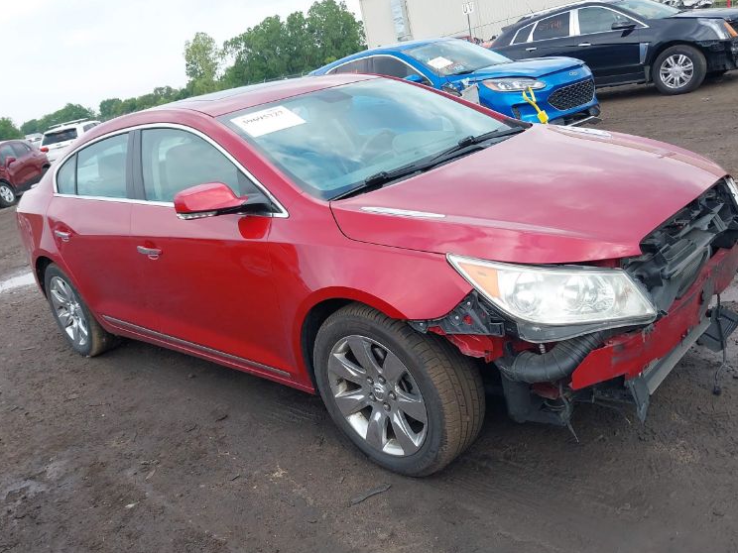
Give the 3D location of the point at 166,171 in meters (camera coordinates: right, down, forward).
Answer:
(-1.14, -0.59, 4.15)

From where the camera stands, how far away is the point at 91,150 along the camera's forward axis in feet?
16.2

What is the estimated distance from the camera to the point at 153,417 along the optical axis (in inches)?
175

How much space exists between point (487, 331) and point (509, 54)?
11773mm

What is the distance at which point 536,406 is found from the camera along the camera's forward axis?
2.97 m

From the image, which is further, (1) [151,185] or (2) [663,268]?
(1) [151,185]

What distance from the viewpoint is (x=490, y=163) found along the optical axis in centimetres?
356

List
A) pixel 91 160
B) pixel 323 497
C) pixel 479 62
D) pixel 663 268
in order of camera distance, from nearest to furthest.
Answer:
pixel 663 268 → pixel 323 497 → pixel 91 160 → pixel 479 62

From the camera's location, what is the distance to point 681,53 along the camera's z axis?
11.6 meters

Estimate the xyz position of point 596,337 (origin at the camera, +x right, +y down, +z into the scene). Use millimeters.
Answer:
(829, 222, 2678)

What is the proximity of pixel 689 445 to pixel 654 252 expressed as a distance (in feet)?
3.11

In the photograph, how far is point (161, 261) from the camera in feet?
13.4

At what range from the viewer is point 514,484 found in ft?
10.4

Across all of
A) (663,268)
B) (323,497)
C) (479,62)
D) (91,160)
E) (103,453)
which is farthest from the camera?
(479,62)

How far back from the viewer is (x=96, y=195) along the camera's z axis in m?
4.74

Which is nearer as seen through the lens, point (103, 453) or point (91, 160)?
point (103, 453)

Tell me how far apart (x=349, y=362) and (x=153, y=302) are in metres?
1.61

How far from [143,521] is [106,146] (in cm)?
248

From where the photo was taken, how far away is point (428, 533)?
2.95 meters

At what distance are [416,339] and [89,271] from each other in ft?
9.16

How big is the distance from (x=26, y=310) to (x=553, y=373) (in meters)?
6.28

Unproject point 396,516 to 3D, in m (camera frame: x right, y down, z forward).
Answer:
(0.12, 1.02, 3.09)

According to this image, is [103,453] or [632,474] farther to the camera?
[103,453]
